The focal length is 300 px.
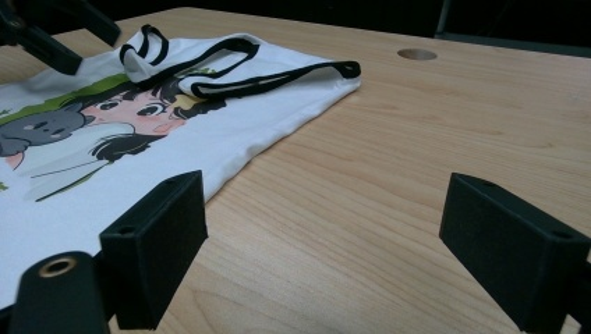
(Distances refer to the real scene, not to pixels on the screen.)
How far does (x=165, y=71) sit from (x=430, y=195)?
0.287 meters

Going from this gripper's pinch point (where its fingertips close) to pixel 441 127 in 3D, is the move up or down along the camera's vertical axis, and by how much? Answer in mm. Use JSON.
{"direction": "up", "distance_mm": 39}

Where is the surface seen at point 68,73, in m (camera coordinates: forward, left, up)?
(0.265, 0.199, 0.083)

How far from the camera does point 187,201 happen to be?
3.36 inches

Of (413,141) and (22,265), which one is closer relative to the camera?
(22,265)

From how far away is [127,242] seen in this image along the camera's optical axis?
2.43 inches

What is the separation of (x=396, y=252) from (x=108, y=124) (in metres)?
0.247

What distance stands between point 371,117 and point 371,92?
51 mm

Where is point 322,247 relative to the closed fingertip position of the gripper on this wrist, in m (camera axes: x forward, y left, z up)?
(0.042, -0.005, -0.035)

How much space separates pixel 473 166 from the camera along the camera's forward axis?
205mm

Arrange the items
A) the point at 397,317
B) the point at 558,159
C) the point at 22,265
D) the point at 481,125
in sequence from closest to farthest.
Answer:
the point at 397,317, the point at 22,265, the point at 558,159, the point at 481,125

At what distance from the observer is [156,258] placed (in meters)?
0.069

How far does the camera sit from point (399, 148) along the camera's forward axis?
8.81 inches

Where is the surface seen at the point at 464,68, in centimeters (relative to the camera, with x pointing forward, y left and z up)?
(34.8, -19.6, 11.3)

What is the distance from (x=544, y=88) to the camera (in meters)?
0.302

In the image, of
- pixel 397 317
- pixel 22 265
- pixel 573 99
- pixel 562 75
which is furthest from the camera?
pixel 562 75

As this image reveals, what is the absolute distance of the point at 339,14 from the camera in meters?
1.697

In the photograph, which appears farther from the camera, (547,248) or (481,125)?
(481,125)

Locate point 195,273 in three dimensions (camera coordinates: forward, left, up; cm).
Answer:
(14.4, 4.7, -5.1)

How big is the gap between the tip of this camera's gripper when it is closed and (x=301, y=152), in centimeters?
11.1

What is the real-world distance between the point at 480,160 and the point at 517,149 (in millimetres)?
36

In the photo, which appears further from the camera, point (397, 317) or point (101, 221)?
point (101, 221)

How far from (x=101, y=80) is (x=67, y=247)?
24.9cm

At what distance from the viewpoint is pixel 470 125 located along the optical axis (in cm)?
24.7

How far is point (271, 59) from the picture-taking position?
34.4 centimetres

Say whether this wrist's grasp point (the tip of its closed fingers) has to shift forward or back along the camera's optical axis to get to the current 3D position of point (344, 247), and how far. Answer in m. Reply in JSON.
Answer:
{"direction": "forward", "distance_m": 0.042}

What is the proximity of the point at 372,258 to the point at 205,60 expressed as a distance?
0.330 meters
